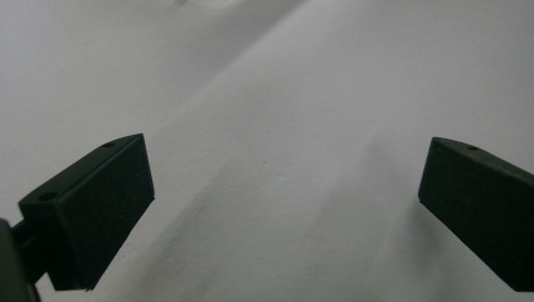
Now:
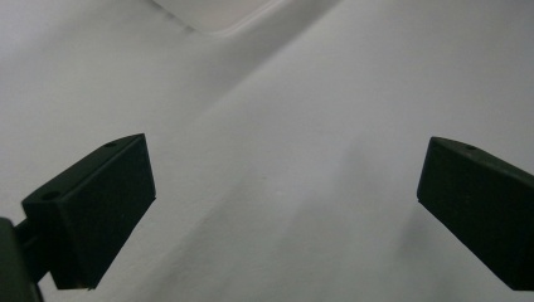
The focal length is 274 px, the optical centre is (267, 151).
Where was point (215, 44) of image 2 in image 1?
[209, 17]
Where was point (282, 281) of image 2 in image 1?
[285, 274]
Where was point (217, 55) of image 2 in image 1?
[211, 29]
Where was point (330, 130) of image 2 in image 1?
[336, 108]
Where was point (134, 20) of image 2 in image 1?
out of view
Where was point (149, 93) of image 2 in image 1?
[138, 73]
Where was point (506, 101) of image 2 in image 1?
out of view
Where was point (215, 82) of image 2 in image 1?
[210, 58]
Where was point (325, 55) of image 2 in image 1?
[330, 26]
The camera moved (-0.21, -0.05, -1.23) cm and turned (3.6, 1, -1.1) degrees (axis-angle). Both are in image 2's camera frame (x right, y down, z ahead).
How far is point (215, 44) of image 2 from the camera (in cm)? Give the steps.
Match in image 1: (209, 17)
Lens distortion: small
Without the rotation = (209, 17) rotated by (-3.6, -1, 1.1) degrees = (208, 36)
Shift in y = 36 - 44 = -8 px, too small to triangulate
Estimated depth ≈ 18.6 cm
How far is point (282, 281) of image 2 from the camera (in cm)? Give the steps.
Match in image 1: (285, 274)
Lens distortion: small
Without the rotation = (285, 274) rotated by (-3.6, -1, 1.1) degrees = (278, 295)
Shift in y = 295 - 281 = 14 px
Pixels from centre = 295 - 151 = 144 px
Depth = (focal length · move down - pixels from centre · move ahead) / shift = (274 · (-0.05) - 144 · (-1.23)) / 14 = (-13.7 - (-177.12)) / 14 = 163.42 / 14 = 11.7 cm
